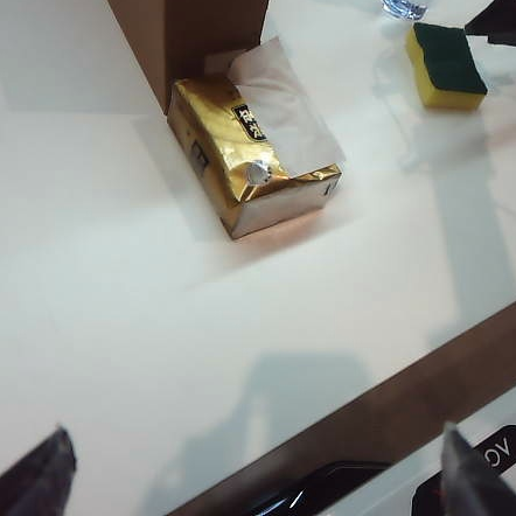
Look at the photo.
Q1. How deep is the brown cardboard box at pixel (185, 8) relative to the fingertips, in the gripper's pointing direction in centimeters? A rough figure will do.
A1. ~38 centimetres.

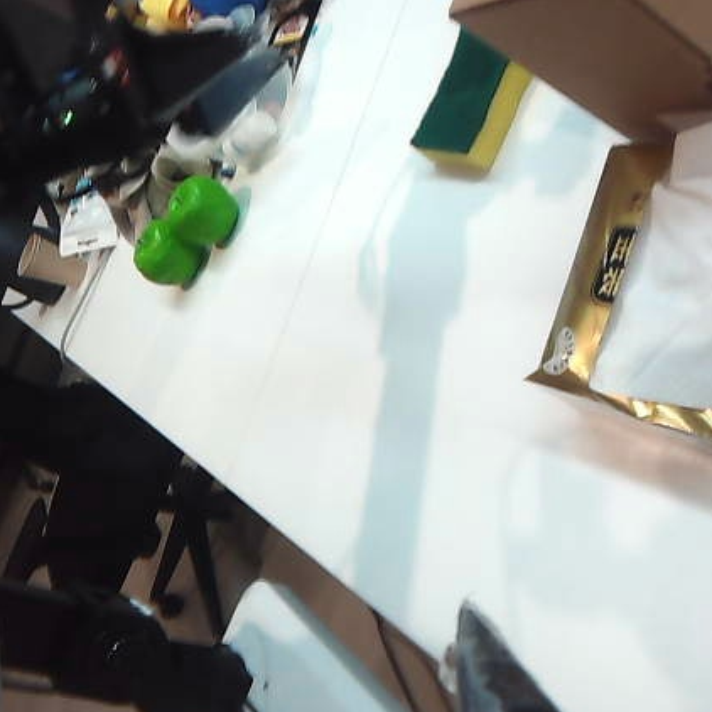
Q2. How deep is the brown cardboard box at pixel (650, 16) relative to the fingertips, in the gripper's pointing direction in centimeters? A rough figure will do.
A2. ~24 centimetres.

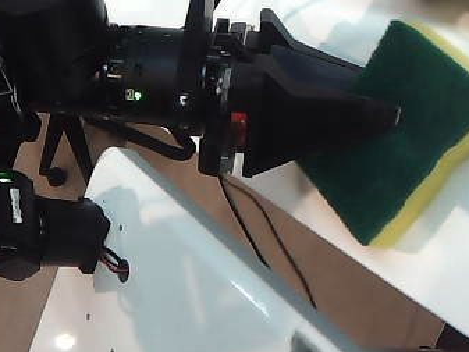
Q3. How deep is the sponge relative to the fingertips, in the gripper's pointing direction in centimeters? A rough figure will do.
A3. ~20 centimetres.

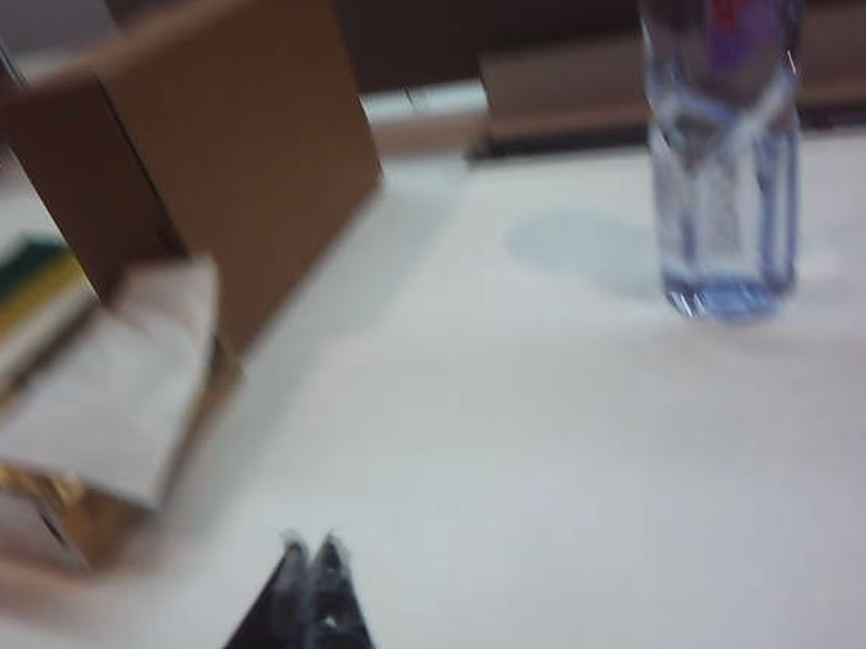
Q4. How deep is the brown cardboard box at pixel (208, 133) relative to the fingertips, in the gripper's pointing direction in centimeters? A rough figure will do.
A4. ~32 centimetres.

